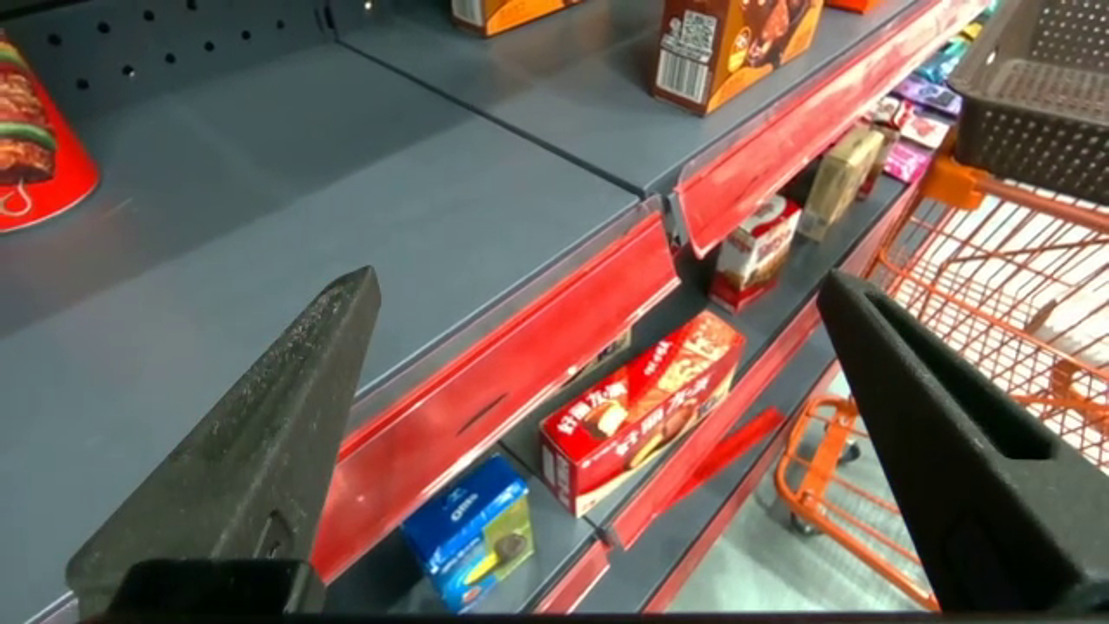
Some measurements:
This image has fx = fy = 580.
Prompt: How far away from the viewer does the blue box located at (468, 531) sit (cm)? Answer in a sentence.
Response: From the viewpoint of this photo, the blue box located at (468, 531) is 46.0 cm away.

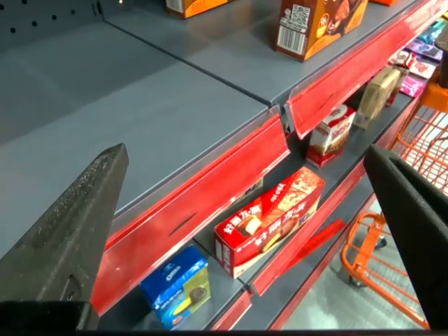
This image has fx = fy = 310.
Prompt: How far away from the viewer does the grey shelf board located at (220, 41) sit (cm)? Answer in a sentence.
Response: From the viewpoint of this photo, the grey shelf board located at (220, 41) is 34.6 cm away.

